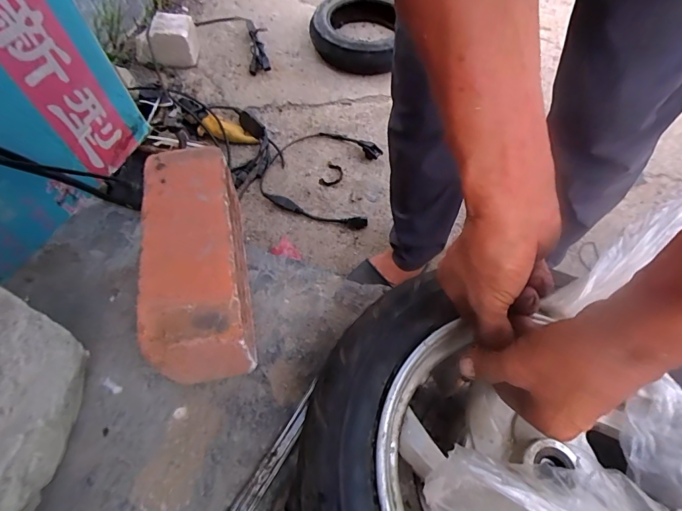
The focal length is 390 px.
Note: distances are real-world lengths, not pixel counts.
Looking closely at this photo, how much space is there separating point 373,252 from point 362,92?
585mm

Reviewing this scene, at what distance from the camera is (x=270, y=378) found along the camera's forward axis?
1.380 feet

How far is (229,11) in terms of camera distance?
1459 millimetres

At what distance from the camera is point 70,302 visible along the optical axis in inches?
17.86

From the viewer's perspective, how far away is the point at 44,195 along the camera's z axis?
19.25 inches

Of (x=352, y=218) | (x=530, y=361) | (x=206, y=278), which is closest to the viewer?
(x=530, y=361)

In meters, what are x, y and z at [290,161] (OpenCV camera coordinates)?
(-0.142, -0.263, 1.099)

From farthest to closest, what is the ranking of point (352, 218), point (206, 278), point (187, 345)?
point (352, 218) > point (206, 278) > point (187, 345)

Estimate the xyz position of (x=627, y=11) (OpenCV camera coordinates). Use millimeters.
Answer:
(299, -254, 410)

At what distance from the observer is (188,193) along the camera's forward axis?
406 millimetres

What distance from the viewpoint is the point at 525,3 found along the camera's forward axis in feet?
0.771

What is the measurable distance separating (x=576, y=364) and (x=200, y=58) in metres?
1.417

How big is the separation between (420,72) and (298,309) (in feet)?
1.111

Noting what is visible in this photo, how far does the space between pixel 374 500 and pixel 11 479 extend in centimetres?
27.6

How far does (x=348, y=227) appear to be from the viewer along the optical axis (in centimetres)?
98.1

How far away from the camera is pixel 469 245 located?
0.921 ft

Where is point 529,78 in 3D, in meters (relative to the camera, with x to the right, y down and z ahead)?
(0.119, -0.111, 0.247)

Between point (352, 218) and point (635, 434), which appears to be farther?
point (352, 218)

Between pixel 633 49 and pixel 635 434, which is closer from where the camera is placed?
pixel 635 434

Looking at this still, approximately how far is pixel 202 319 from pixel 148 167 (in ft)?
0.629

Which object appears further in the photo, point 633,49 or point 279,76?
point 279,76

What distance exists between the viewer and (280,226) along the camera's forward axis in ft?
3.204

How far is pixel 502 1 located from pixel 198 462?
44.2 centimetres
